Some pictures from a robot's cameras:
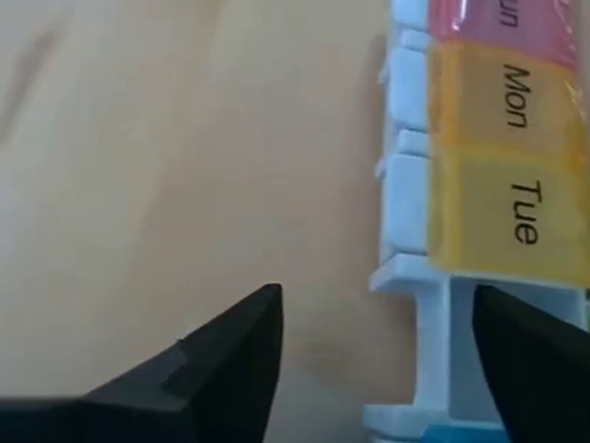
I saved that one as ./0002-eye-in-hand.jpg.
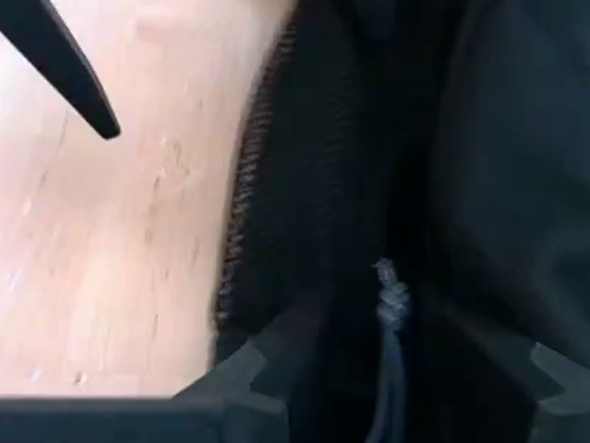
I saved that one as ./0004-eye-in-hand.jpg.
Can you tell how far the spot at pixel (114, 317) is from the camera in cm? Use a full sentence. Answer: From the viewpoint of this photo, the spot at pixel (114, 317) is 14.5 cm away.
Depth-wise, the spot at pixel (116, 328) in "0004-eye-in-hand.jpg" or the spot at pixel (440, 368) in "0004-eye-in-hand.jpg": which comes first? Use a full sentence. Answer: Weighing the spot at pixel (116, 328) in "0004-eye-in-hand.jpg" against the spot at pixel (440, 368) in "0004-eye-in-hand.jpg" for camera distance, the nearer is the spot at pixel (440, 368) in "0004-eye-in-hand.jpg".
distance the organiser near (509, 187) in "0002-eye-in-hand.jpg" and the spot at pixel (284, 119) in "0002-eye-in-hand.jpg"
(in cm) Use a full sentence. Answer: Measured in 3D, the distance from the organiser near (509, 187) in "0002-eye-in-hand.jpg" to the spot at pixel (284, 119) in "0002-eye-in-hand.jpg" is 6.8 cm.
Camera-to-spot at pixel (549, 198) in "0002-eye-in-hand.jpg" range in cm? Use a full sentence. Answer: The camera depth at the spot at pixel (549, 198) in "0002-eye-in-hand.jpg" is 10.0 cm.
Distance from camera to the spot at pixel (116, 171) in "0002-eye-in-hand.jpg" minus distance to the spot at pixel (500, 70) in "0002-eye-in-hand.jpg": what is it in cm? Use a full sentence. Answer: How much farther the spot at pixel (116, 171) in "0002-eye-in-hand.jpg" is than the spot at pixel (500, 70) in "0002-eye-in-hand.jpg" from the camera: 2.0 cm.
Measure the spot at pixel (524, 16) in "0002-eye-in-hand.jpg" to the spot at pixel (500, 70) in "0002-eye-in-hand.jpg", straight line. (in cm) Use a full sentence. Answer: The direct distance between the spot at pixel (524, 16) in "0002-eye-in-hand.jpg" and the spot at pixel (500, 70) in "0002-eye-in-hand.jpg" works out to 2.1 cm.
